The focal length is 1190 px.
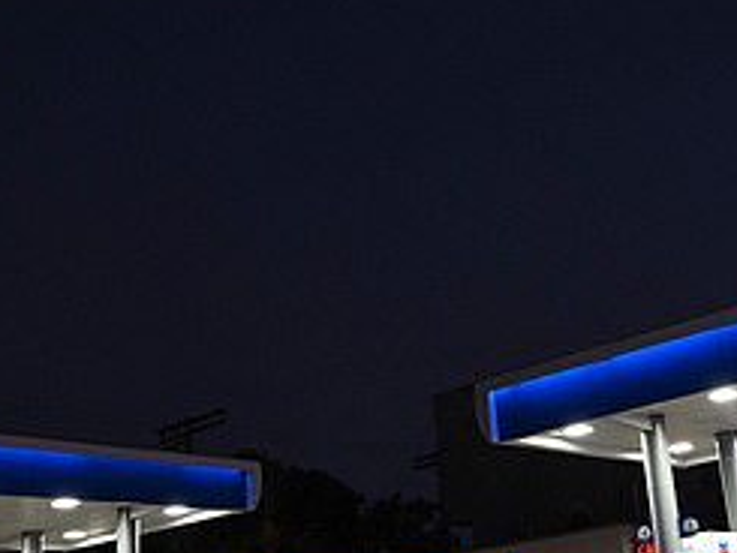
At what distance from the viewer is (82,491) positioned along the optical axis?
23642 mm

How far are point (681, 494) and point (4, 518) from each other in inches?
906

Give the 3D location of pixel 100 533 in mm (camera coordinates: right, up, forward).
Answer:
(-6202, -6068, 29385)

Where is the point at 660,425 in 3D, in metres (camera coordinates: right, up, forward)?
(4.91, -2.52, 19.62)

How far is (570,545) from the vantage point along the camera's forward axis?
3222cm

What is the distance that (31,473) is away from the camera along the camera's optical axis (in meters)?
22.8

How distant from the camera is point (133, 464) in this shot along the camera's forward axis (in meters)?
24.6

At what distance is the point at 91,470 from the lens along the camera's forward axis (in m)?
23.9

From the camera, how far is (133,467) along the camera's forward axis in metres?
24.6

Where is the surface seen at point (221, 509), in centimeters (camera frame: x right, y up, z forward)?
(-306, -497, 2618)

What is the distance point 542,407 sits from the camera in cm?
1903

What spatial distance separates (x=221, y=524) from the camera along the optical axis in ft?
137

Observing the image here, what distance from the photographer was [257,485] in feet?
88.2
